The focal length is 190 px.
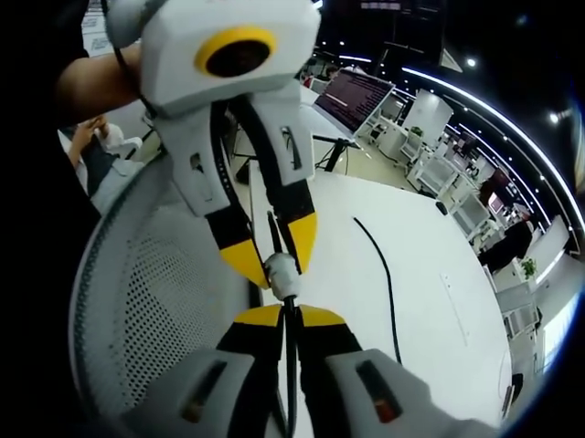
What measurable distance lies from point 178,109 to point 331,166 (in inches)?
32.10

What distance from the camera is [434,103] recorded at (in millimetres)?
3955

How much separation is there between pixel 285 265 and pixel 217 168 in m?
0.07

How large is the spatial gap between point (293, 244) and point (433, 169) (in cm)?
315.9

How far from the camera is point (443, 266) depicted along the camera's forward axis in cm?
52.6

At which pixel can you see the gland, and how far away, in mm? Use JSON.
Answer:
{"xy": [279, 269], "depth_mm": 120}

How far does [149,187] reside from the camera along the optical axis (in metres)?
0.12

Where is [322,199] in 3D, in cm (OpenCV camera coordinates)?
(8.4, -6.3, 54.3)

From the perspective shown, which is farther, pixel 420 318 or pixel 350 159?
pixel 350 159

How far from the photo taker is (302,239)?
0.12 metres

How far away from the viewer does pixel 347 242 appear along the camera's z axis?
454 mm

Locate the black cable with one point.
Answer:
(290,351)

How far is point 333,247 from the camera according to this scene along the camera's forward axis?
428 mm

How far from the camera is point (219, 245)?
0.351ft

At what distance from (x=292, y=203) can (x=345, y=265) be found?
1.075 feet

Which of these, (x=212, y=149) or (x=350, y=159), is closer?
(x=212, y=149)

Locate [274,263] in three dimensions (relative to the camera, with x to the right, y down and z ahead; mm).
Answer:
(-12, 27, 123)

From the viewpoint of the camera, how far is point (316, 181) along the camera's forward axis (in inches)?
23.75

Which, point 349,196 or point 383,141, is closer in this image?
point 349,196
